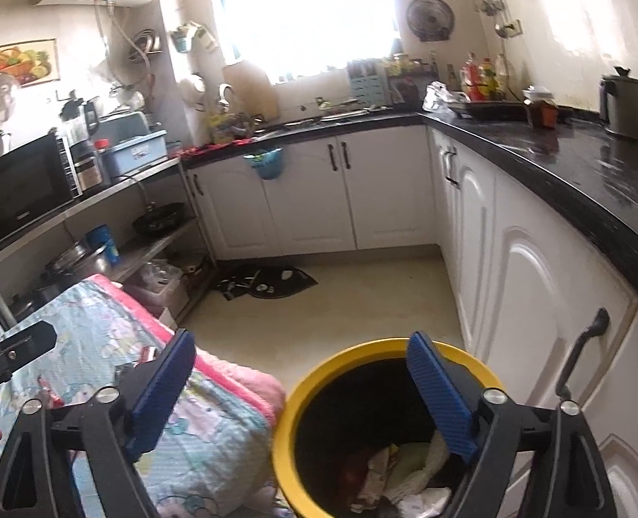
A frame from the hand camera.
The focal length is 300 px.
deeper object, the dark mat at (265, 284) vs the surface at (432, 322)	dark mat at (265, 284)
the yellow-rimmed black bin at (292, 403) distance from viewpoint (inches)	13
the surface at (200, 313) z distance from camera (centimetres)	146
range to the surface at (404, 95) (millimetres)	1473
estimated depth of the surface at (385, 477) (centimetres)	37
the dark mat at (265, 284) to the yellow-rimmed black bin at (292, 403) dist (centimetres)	128
